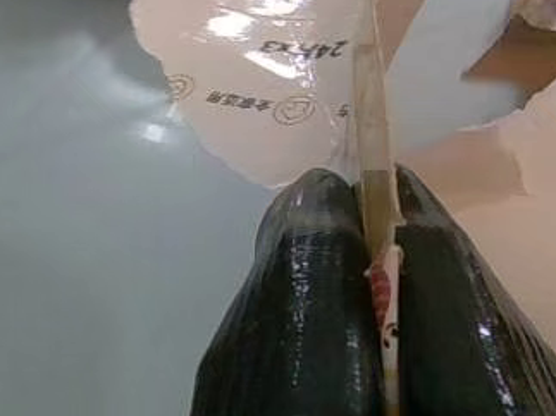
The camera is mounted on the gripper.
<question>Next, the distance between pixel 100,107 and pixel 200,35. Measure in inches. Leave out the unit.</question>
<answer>3.2</answer>
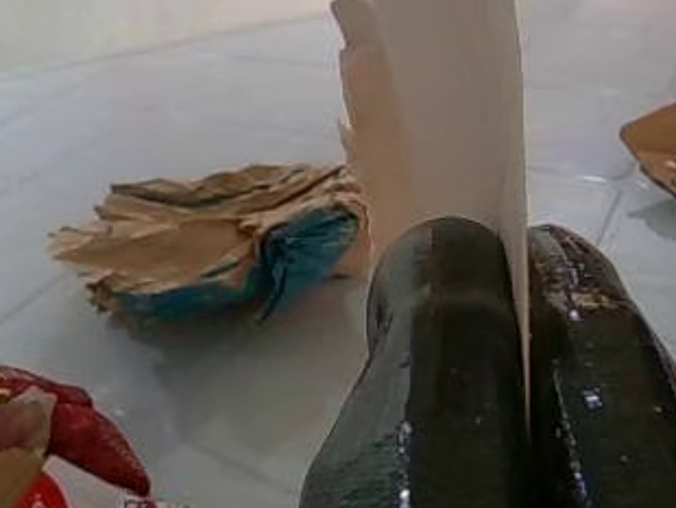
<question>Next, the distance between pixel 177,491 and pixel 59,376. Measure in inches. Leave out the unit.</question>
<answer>3.6</answer>
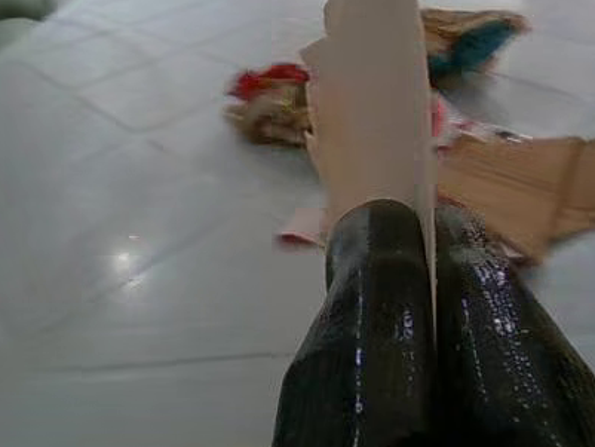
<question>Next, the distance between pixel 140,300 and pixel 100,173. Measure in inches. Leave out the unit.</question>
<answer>4.6</answer>
